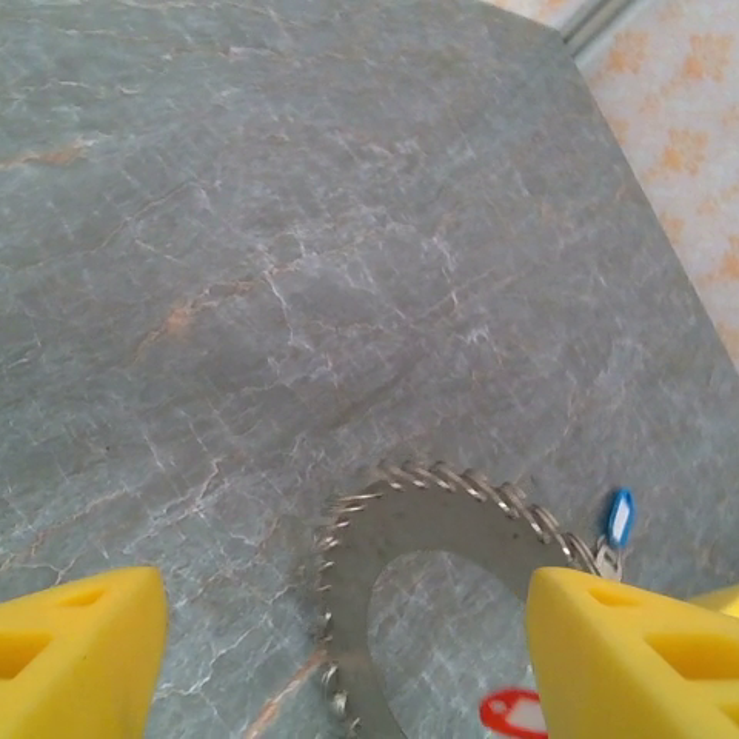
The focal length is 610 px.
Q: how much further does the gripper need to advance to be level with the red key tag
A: 5.1 inches.
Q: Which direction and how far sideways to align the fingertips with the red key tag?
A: I'd say 3.3 inches right.
